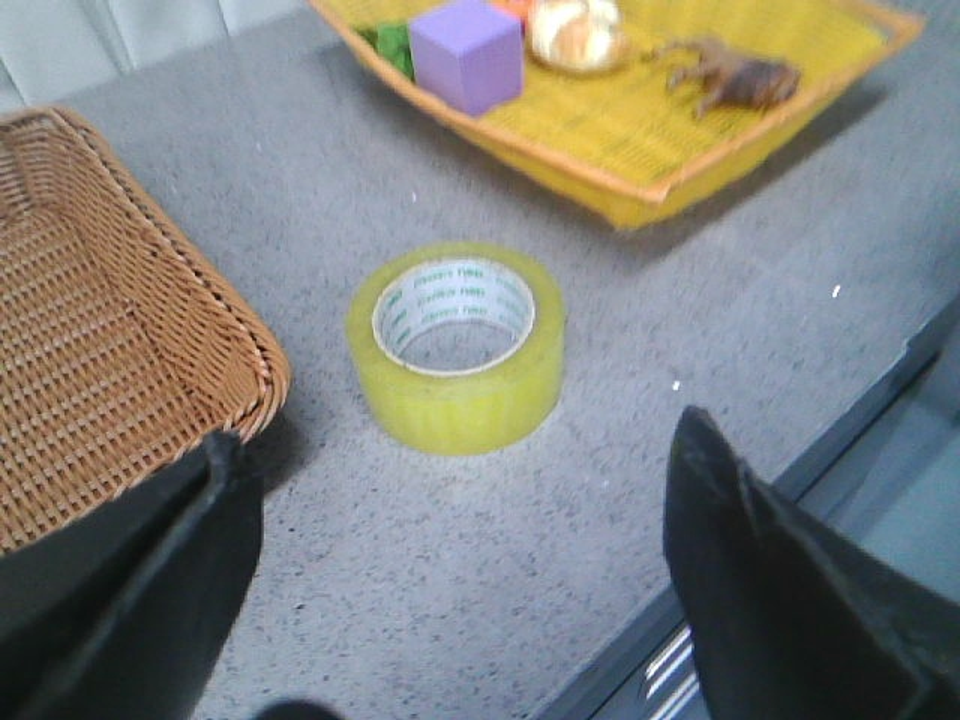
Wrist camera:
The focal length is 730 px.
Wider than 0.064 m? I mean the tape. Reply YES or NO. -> YES
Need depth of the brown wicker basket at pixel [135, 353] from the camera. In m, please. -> Approximately 0.409 m
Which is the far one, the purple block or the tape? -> The purple block
